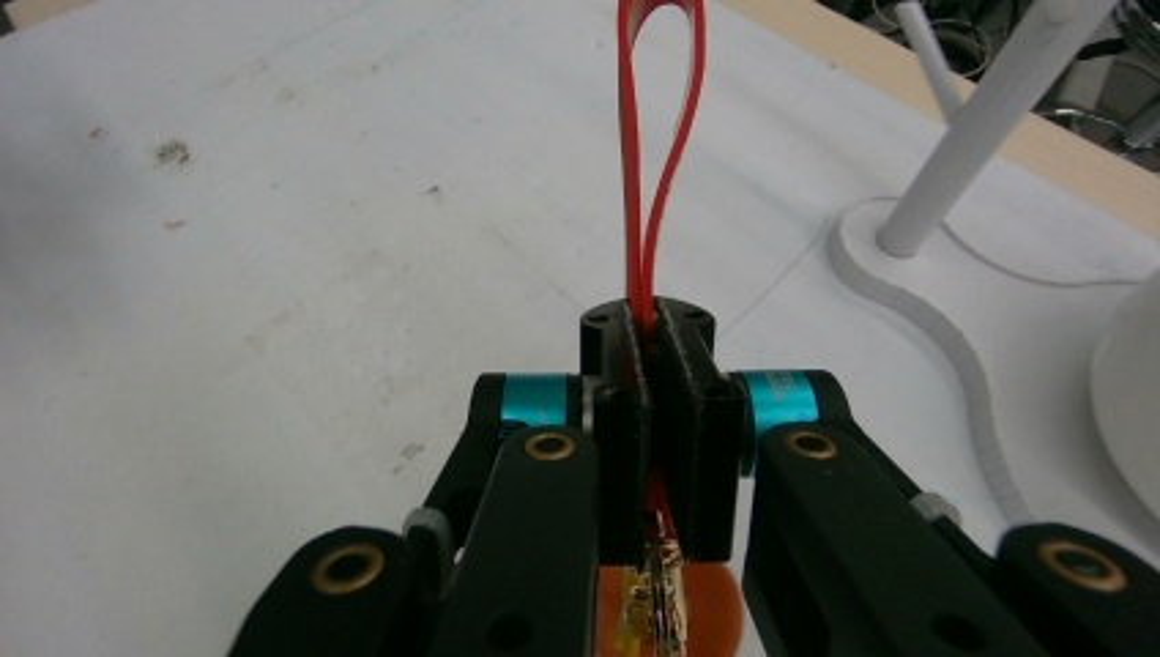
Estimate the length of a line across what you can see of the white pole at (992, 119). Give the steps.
Physical size ~ 1.8 cm
Edges: (969, 101), (1008, 132)
Apparent size = sqrt((1008 - 969)**2 + (132 - 101)**2) = 50 px
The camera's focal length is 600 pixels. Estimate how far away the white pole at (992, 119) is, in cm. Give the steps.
Distance from the camera = focal length * physical size / apparent size = 600 * 1.8 / 50 = 21.6 cm
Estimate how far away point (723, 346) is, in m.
0.275
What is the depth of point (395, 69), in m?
0.373
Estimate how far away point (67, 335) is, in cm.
27.7
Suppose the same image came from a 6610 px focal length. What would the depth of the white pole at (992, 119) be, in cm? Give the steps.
Distance from the camera = focal length * physical size / apparent size = 6610 * 1.8 / 50 = 238.0 cm
